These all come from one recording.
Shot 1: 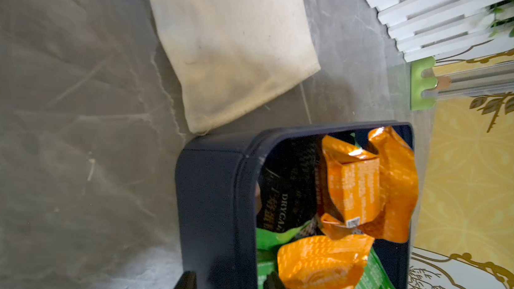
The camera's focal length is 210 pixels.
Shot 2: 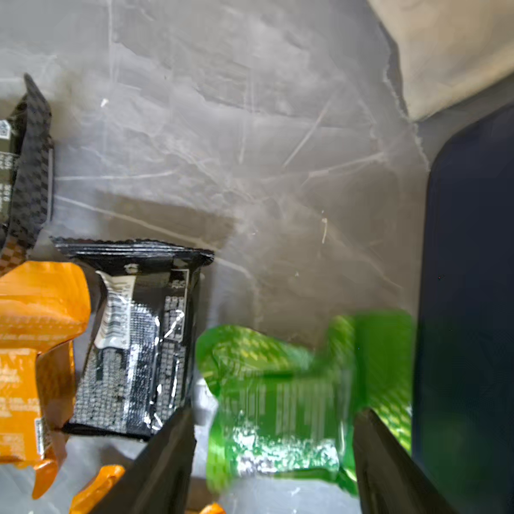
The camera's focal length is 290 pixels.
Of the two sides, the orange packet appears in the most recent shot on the left.
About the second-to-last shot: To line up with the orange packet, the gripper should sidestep right.
